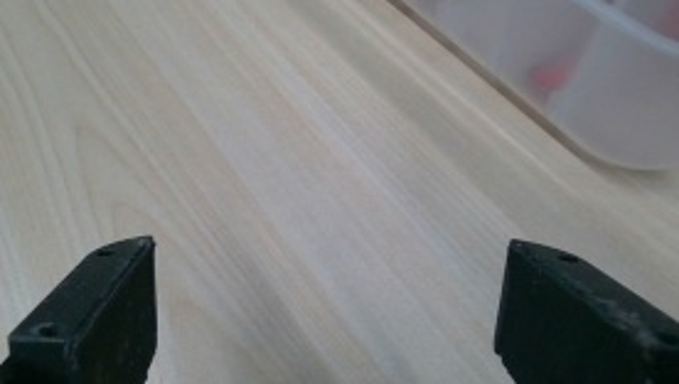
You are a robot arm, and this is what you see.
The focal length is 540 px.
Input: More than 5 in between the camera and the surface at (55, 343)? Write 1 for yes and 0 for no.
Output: 0
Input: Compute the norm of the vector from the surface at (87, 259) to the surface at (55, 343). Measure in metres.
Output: 0.025
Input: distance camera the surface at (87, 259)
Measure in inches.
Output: 3.2
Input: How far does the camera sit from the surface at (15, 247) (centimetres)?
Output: 16.2
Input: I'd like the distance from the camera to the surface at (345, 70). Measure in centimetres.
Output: 19.9
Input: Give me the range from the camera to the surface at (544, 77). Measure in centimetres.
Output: 16.1
